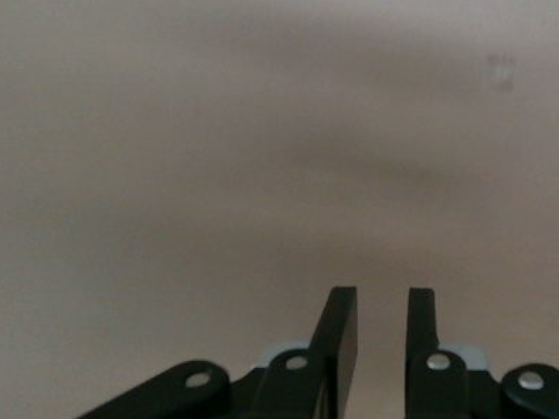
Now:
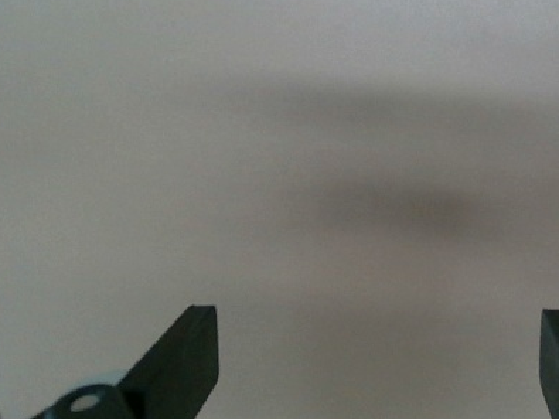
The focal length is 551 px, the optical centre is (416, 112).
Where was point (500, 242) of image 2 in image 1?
[505, 345]
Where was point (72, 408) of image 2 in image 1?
on the gripper
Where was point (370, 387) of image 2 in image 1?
out of view
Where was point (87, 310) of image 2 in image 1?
[80, 381]
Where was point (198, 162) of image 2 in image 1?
[212, 249]
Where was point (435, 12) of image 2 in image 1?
[468, 128]
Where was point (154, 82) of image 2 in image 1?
[173, 169]
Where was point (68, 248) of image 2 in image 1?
[66, 320]
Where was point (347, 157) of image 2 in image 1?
[364, 256]
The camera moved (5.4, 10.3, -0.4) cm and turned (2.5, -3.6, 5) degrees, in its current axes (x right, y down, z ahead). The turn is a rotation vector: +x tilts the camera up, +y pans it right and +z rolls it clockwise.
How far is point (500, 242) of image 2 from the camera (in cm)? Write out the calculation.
Same point in image 1: (505, 345)
Lens distortion: small
With the camera's turn undone = (505, 345) rotated by (-2.5, 3.6, -5) degrees = (565, 367)
Parallax in y = 367 - 242 = 125 px
Pixels from centre = 367 - 112 = 255 px
Depth = (focal length * move down - pixels from centre * move ahead) / parallax = (551 * 10.3 - 255 * (-0.4)) / 125 = (5675.3 - (-102)) / 125 = 5777.3 / 125 = 46.2 cm
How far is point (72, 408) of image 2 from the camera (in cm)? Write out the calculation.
Same point in image 1: it moves with the camera, so can't triangulate
Estimated depth: about 10.1 cm
